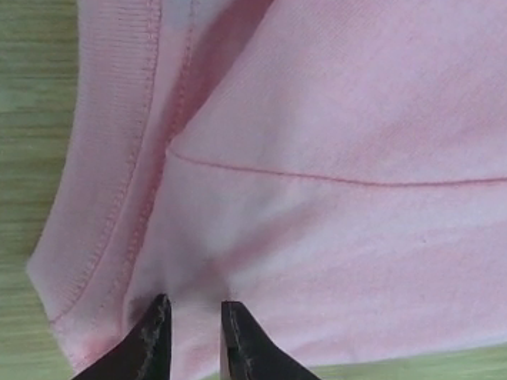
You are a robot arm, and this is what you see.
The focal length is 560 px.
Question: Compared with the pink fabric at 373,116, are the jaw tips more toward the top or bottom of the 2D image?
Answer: bottom

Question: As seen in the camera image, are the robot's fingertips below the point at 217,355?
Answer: no

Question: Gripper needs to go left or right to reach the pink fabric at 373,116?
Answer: right

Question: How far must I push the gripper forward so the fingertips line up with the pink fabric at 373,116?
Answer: 1.7 centimeters

